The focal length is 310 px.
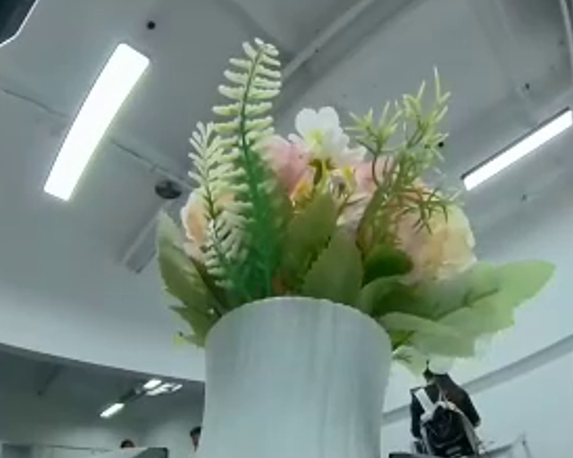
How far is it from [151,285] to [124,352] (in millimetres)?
985

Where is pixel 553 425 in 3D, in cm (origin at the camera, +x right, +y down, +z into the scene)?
(306.1, 201.0, 247.6)

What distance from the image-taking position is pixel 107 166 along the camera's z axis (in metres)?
2.88

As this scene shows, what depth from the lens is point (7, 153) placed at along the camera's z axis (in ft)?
8.21

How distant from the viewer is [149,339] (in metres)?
3.38

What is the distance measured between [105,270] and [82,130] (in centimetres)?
213.2

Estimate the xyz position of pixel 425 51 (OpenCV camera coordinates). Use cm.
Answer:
(119.0, -158.5, 258.0)

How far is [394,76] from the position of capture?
8.967 feet

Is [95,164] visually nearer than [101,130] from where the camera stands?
No

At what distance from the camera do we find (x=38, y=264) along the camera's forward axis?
2.83 meters

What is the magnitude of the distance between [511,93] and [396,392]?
396.4 cm

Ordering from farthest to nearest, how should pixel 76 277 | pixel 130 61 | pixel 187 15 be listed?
pixel 76 277 → pixel 187 15 → pixel 130 61

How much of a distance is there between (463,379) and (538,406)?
0.98 metres

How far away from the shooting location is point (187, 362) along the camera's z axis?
357.2cm

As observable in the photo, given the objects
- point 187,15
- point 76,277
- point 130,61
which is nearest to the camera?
point 130,61

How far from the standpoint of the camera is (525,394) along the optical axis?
284.7 cm

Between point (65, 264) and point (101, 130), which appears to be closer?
point (101, 130)

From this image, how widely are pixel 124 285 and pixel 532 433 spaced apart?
17.007 ft

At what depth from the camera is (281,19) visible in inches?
92.63

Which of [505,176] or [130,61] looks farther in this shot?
[505,176]

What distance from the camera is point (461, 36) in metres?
2.48

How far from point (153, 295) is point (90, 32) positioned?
115.10 inches

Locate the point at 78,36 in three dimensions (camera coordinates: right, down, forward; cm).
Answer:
(-158.9, -160.2, 213.2)
